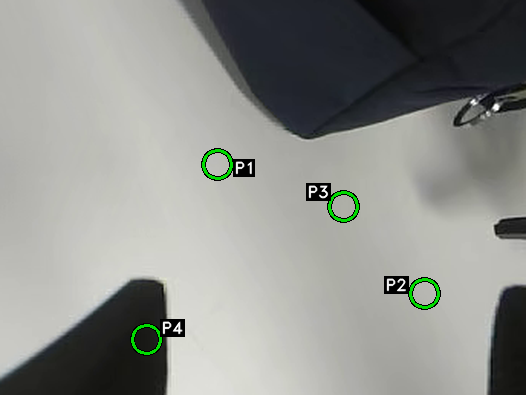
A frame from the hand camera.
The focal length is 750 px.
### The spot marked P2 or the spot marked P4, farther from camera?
The spot marked P2.

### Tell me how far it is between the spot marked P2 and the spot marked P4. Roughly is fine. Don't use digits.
Twenty-six centimetres.

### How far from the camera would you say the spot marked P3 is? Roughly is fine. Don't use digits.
Thirty-four centimetres.

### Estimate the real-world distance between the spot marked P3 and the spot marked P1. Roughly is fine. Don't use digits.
Six centimetres.

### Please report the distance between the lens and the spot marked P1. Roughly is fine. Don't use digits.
Thirty-three centimetres.

